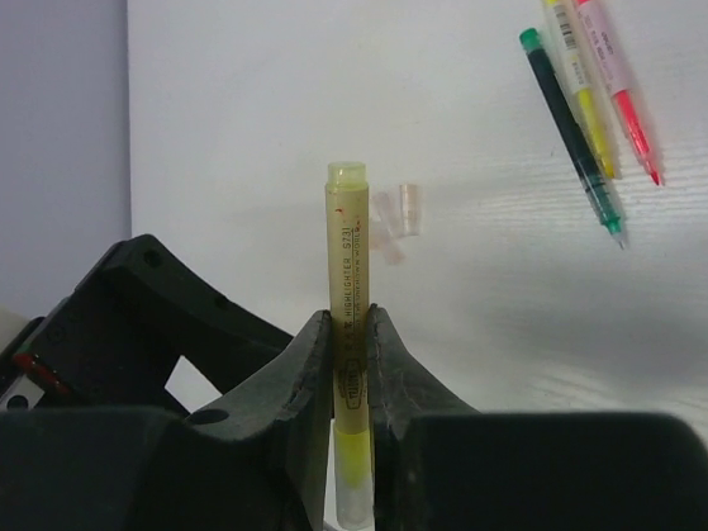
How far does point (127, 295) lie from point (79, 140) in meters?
0.62

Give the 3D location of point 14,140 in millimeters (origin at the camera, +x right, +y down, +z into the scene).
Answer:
(-439, -162, 652)

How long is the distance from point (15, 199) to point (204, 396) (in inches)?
14.62

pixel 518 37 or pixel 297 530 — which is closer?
pixel 297 530

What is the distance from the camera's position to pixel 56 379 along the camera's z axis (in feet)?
0.54

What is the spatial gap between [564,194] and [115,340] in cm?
21.2

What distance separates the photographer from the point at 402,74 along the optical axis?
1.062 feet

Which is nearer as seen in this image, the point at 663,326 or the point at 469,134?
the point at 663,326

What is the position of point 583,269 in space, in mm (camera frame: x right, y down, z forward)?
(113, 2, 241)

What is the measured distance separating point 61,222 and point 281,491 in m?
0.75

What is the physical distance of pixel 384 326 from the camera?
0.12 metres

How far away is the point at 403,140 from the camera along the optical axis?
32.7cm

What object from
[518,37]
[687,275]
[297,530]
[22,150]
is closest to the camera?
[297,530]

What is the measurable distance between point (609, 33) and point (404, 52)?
5.23 inches

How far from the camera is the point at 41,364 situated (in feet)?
0.54

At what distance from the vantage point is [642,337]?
0.729 ft

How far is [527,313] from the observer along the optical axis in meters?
0.27

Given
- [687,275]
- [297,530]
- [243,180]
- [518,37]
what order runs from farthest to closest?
[243,180] > [518,37] > [687,275] > [297,530]

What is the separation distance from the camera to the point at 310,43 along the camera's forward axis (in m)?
0.40

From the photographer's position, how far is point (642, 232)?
0.22 metres

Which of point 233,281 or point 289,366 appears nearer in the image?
point 289,366

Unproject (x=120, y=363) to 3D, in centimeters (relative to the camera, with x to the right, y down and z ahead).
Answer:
(-8.5, 3.6, 18.5)

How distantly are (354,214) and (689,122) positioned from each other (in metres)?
0.16
